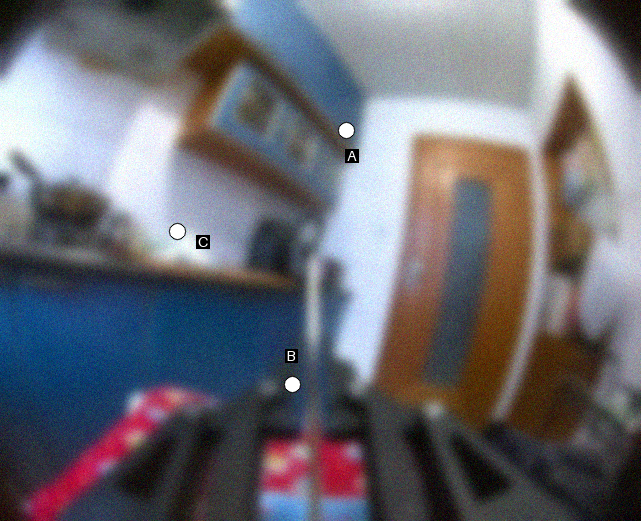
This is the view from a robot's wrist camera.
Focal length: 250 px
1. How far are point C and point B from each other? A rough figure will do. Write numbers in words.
one hundred seventeen centimetres
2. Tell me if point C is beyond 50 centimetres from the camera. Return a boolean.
true
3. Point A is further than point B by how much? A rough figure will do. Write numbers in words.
one hundred thirty-seven centimetres
